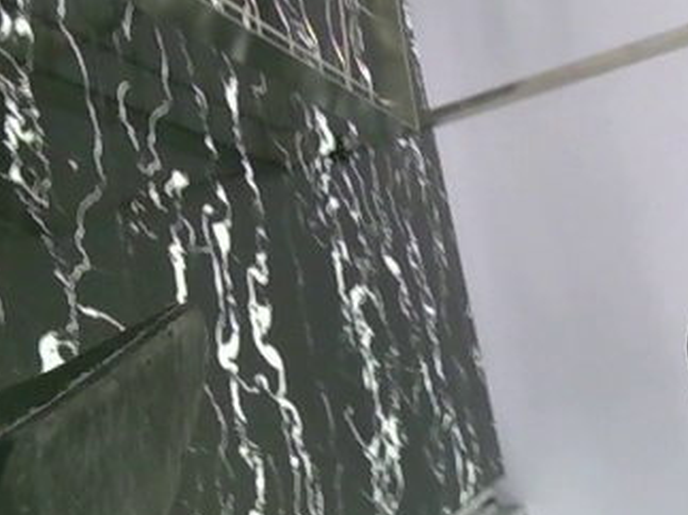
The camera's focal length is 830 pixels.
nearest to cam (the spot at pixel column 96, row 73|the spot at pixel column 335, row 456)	The spot at pixel column 96, row 73.
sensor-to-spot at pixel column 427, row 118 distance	69.2 cm.
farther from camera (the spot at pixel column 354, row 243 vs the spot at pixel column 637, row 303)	The spot at pixel column 637, row 303.
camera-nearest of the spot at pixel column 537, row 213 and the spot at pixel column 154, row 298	The spot at pixel column 154, row 298.
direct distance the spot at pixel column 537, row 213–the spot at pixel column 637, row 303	14.6 cm.
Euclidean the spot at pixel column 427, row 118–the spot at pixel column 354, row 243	12.3 cm.
